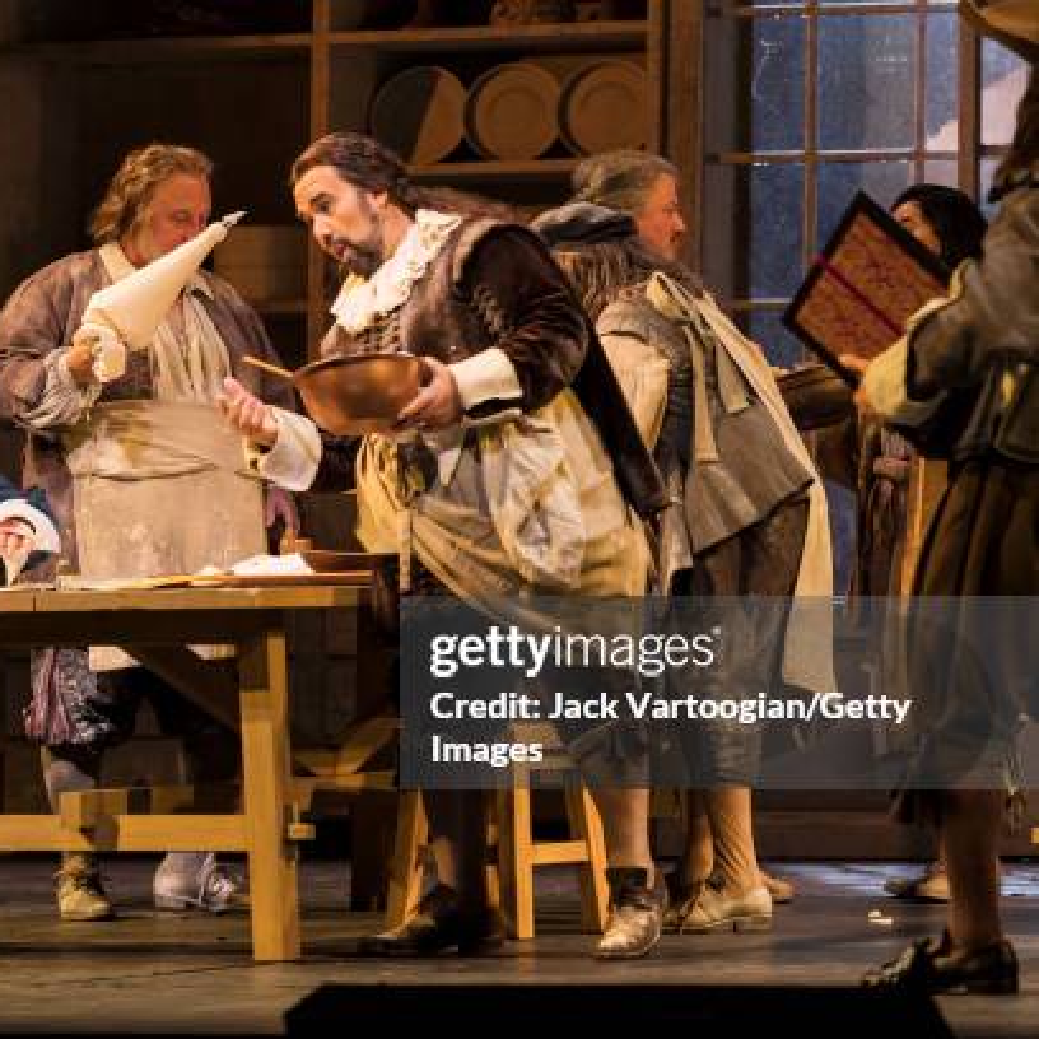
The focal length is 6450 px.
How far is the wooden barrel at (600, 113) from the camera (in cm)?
1610.9
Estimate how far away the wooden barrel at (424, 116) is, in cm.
1656.2
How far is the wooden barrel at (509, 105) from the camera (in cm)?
1629.7
